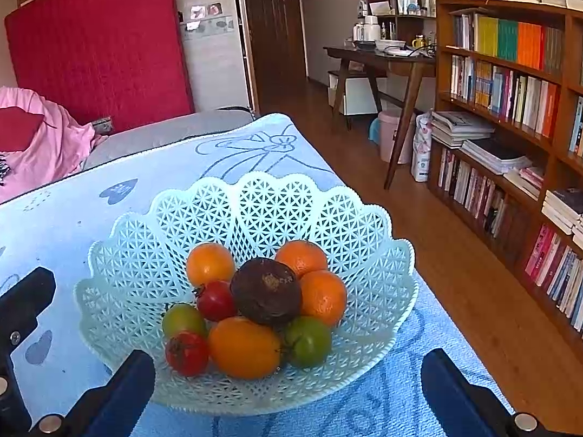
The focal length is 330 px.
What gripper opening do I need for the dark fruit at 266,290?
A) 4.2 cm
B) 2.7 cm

A) 4.2 cm

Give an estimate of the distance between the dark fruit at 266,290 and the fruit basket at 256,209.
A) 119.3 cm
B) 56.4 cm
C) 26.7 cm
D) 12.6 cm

D) 12.6 cm

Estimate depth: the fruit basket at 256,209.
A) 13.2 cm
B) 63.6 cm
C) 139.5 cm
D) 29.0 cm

D) 29.0 cm

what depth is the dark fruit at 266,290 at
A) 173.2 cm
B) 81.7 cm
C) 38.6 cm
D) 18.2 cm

D) 18.2 cm

